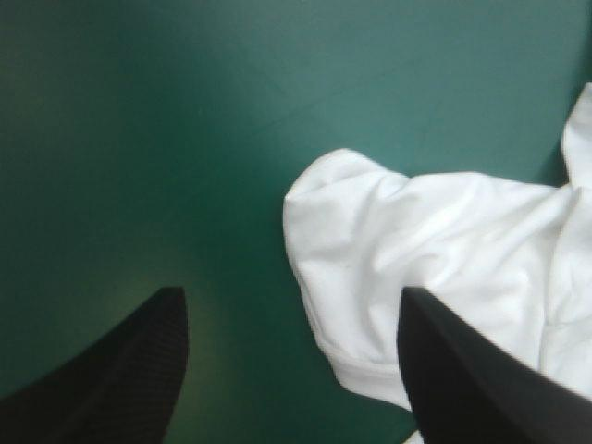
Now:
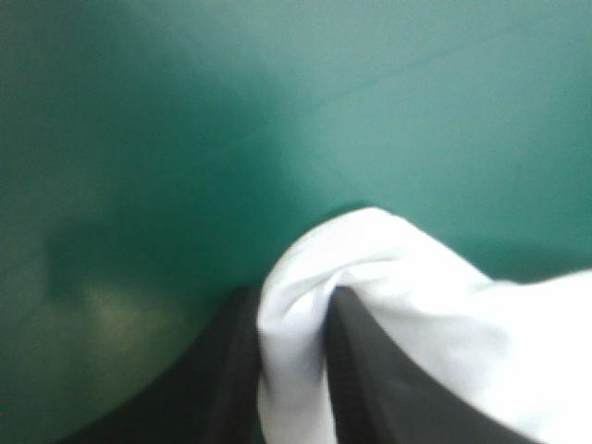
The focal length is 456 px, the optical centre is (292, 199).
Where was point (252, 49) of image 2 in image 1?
[283, 79]
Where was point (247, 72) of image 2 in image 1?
[281, 89]
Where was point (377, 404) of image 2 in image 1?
on the gripper
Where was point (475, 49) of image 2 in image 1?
[386, 74]
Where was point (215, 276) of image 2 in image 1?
[266, 184]
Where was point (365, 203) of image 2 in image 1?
[338, 147]
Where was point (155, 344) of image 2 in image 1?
[238, 218]
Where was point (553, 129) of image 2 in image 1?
[430, 109]
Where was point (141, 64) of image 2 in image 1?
[236, 87]
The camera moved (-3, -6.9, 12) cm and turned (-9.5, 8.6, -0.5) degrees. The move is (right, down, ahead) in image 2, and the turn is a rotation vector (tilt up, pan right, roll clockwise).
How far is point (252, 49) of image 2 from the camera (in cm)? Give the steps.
Same point in image 1: (283, 79)
Lens distortion: small
Without the rotation = (283, 79) rotated by (9.5, -8.6, 0.5) degrees = (212, -9)
Disparity in y = -9 - 49 = -58 px
Pixels from centre = -9 - 199 = -208 px
Depth = (focal length * move down - pixels from centre * move ahead) / disparity = (456 * (-6.9) - (-208) * 12) / (-58) = (-3146.4 - (-2496)) / (-58) = -650.4 / (-58) = 11.2 cm
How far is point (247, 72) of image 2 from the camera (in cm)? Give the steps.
Same point in image 1: (281, 89)
Lens distortion: small
Without the rotation = (281, 89) rotated by (9.5, -8.6, 0.5) degrees = (210, 2)
Disparity in y = 2 - 72 = -70 px
Pixels from centre = 2 - 199 = -197 px
Depth = (focal length * move down - pixels from centre * move ahead) / disparity = (456 * (-6.9) - (-197) * 12) / (-70) = (-3146.4 - (-2364)) / (-70) = -782.4 / (-70) = 11.2 cm
